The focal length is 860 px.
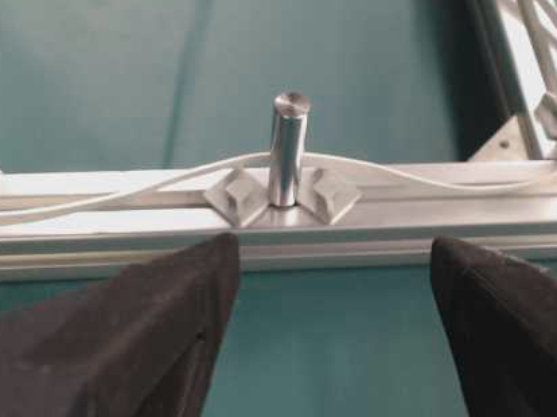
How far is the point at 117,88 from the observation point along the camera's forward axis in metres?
0.389

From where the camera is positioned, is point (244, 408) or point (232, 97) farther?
point (232, 97)

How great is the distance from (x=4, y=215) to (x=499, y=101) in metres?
0.222

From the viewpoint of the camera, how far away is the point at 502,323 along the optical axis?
10.7 centimetres

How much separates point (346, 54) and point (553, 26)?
0.321ft

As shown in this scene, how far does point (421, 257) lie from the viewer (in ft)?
1.114

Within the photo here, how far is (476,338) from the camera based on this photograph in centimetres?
12.4

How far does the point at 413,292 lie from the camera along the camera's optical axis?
33.8 cm

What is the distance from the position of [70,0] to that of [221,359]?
204 millimetres

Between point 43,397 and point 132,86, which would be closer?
point 43,397

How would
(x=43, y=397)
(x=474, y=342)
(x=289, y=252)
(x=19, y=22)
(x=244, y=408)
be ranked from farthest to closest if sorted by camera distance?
(x=19, y=22)
(x=289, y=252)
(x=244, y=408)
(x=474, y=342)
(x=43, y=397)

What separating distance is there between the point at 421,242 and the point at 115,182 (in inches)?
4.78

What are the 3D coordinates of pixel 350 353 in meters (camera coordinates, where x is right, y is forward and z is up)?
(0.027, 0.321, -0.054)

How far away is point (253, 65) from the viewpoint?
403 mm

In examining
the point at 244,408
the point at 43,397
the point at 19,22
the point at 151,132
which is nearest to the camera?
the point at 43,397

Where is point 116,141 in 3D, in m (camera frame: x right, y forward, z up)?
(-0.070, 0.371, 0.029)

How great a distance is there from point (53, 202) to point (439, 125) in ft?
0.573

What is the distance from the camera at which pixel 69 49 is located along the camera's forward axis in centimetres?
40.1

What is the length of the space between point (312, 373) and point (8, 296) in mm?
118

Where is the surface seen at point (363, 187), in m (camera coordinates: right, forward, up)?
(0.033, 0.334, 0.008)

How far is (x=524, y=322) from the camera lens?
97 millimetres

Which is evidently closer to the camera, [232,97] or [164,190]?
[164,190]

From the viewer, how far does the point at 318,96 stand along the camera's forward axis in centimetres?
39.5
